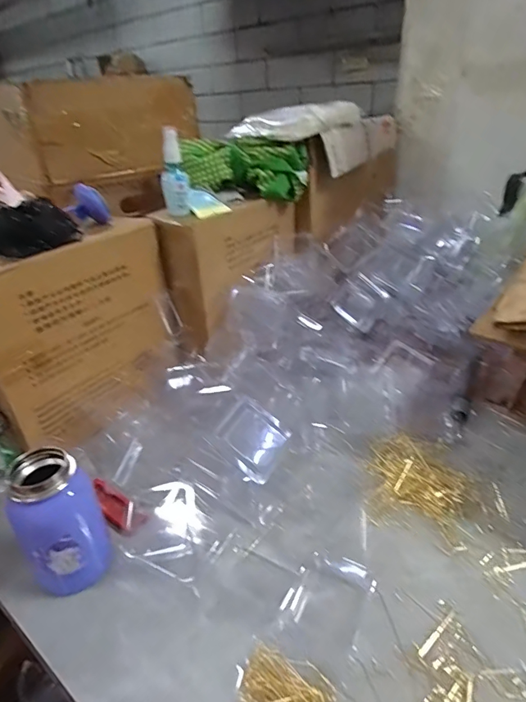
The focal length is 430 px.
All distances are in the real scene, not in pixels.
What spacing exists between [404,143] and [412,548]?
34.40 inches

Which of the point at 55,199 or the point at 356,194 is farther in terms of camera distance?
the point at 356,194

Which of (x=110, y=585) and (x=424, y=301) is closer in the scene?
(x=110, y=585)

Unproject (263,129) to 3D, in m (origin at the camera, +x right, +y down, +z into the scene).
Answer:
(0.000, -0.378, 0.732)

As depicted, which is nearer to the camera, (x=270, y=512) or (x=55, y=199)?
(x=270, y=512)

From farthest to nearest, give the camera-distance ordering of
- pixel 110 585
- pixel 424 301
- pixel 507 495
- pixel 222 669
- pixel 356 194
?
1. pixel 356 194
2. pixel 424 301
3. pixel 507 495
4. pixel 110 585
5. pixel 222 669

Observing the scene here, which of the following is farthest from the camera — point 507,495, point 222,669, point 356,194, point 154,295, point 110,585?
point 356,194

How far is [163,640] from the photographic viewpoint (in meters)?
0.395

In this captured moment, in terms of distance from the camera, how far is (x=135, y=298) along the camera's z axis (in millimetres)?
645

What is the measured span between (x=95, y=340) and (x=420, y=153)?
807 millimetres

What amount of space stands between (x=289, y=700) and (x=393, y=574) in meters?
0.152

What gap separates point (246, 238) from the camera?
72.3cm

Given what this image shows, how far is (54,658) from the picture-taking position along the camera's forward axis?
0.385 meters

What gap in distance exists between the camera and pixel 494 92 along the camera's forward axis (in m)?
0.827

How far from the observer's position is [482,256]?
82.5 centimetres

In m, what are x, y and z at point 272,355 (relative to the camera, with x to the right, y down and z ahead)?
(0.014, 0.006, 0.643)

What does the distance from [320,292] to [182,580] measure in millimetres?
493

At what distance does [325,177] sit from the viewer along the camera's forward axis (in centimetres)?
82.5

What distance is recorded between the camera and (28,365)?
0.541 meters

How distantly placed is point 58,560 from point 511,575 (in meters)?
0.441

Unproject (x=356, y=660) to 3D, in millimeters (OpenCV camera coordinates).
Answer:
(80, 265, 367)

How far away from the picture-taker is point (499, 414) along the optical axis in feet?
2.085
